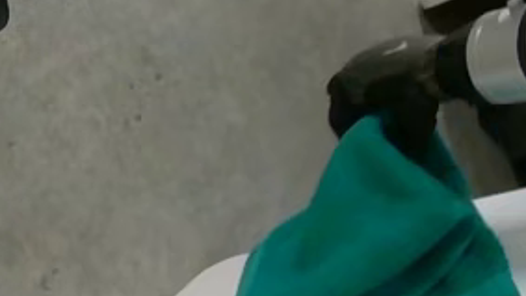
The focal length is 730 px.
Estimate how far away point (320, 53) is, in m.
1.292
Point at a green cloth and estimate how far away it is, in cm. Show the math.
Position in the image: (391, 259)
Endpoints: (242, 281), (472, 200)
Apparent size = √((472 - 242)² + (281 - 200)²) = 244 px
True size ≈ 18.7 cm
Distance from the camera = focal length × true size / apparent size = 730 × 18.7 / 244 = 55.9 cm
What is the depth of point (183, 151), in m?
0.960
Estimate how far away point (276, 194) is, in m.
1.101
